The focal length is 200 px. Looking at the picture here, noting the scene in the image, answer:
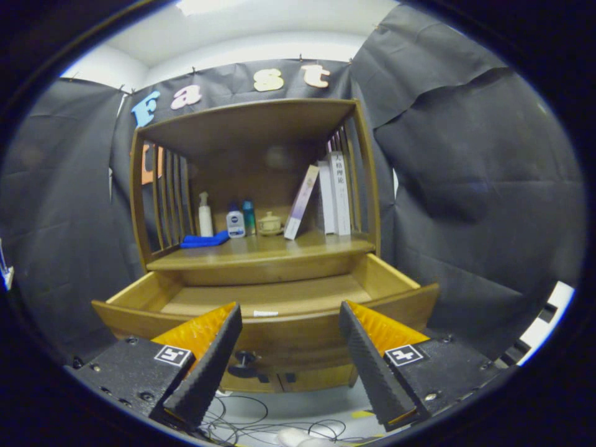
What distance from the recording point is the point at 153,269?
359 millimetres

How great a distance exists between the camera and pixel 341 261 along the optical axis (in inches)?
20.19

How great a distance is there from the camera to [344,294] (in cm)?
40.8

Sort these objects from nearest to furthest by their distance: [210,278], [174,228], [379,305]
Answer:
1. [379,305]
2. [210,278]
3. [174,228]

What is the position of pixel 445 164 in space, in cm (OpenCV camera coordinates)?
(59.3, -27.2, 60.2)

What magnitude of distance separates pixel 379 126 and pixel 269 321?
4.126 feet

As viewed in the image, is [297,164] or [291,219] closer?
[291,219]

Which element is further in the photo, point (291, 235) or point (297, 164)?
point (297, 164)

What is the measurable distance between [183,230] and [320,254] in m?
0.480

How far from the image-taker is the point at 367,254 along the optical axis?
405mm

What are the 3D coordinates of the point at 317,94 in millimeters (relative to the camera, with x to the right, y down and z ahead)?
(144, -1050, 1117)

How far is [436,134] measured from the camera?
1.958ft

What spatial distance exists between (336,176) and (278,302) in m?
0.405

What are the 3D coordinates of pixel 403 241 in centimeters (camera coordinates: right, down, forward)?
(56.3, 10.9, 95.4)

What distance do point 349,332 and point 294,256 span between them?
0.950 ft

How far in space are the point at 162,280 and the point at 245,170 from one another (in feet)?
1.704

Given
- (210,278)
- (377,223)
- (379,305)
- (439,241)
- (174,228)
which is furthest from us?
(439,241)

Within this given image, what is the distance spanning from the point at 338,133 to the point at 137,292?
0.708 metres

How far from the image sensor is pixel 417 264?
83.7 centimetres

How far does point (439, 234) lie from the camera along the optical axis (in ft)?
2.346

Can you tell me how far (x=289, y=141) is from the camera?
66.8cm

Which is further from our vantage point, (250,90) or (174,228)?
(250,90)

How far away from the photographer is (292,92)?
1.101m
